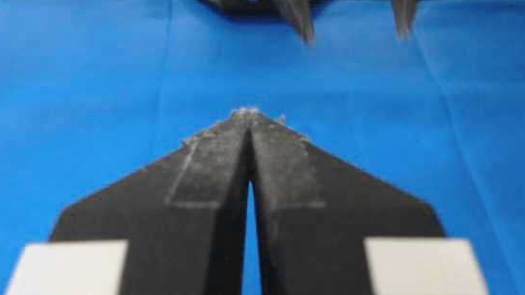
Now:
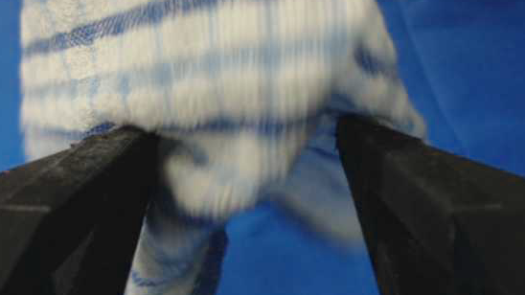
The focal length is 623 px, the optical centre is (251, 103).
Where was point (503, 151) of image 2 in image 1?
[475, 100]
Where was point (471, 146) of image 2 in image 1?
[452, 95]
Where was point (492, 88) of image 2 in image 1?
[473, 64]
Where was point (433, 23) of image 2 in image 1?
[432, 23]
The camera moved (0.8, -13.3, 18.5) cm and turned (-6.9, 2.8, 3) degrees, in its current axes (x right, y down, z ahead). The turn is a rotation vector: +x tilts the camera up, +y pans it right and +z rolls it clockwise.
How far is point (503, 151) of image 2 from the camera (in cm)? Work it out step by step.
Match in image 1: (475, 100)
Lens distortion: small
Corrected for the turn = (475, 100) rotated by (6.9, -2.8, -3) degrees = (441, 14)
Shift in y = 14 − 151 = -137 px
Pixels from centre = 14 − 103 = -89 px
Depth = (focal length × move down − pixels from centre × move ahead) ÷ shift = (623 × (-13.3) − (-89) × 18.5) ÷ (-137) = (-8285.9 − (-1646.5)) ÷ (-137) = -6639.4 ÷ (-137) = 48.5 cm
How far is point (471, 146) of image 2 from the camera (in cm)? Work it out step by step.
Match in image 1: (452, 95)
Lens distortion: small
Corrected for the turn = (452, 95) rotated by (6.9, -2.8, -3) degrees = (418, 10)
Shift in y = 10 − 146 = -136 px
Pixels from centre = 10 − 103 = -93 px
Depth = (focal length × move down − pixels from centre × move ahead) ÷ shift = (623 × (-13.3) − (-93) × 18.5) ÷ (-136) = (-8285.9 − (-1720.5)) ÷ (-136) = -6565.4 ÷ (-136) = 48.3 cm
